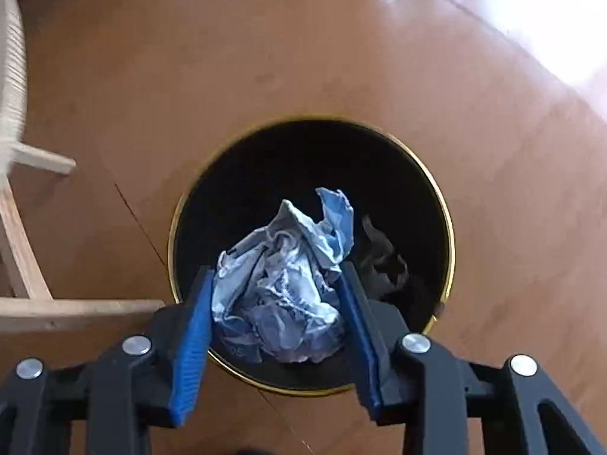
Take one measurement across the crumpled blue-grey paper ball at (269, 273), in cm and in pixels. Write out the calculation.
True size ~ 4.0 cm
Endpoints: (214, 270), (340, 279)
Size in pixels = sqrt((340 - 214)**2 + (279 - 270)**2) = 126 px
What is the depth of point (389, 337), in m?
0.084
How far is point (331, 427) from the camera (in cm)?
44.1
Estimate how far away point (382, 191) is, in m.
0.363
